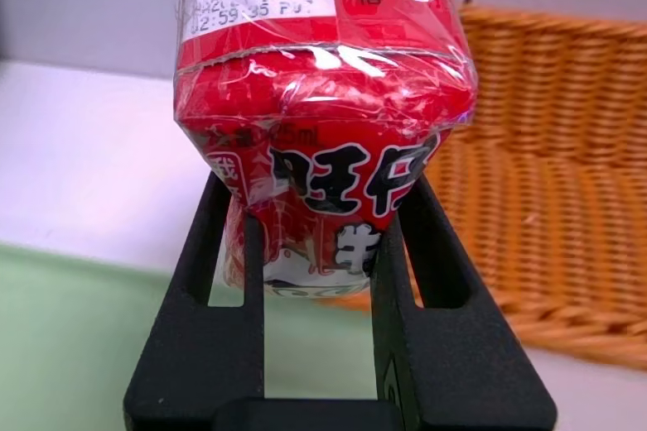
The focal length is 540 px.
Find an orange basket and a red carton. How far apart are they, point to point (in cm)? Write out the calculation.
Orange basket: at (620, 191), depth ≈ 32.0 cm
Red carton: at (323, 110), depth ≈ 7.9 cm
Difference across the image ≈ 20.8 cm
Depth difference = 32.0 − 7.9 = 24.1 cm
Straight-line distance = √(difference across the image² + depth difference²) = √(20.8² + 24.1²) = 31.8 cm
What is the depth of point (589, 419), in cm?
24.8
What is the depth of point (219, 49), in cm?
8.5
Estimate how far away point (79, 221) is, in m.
0.329
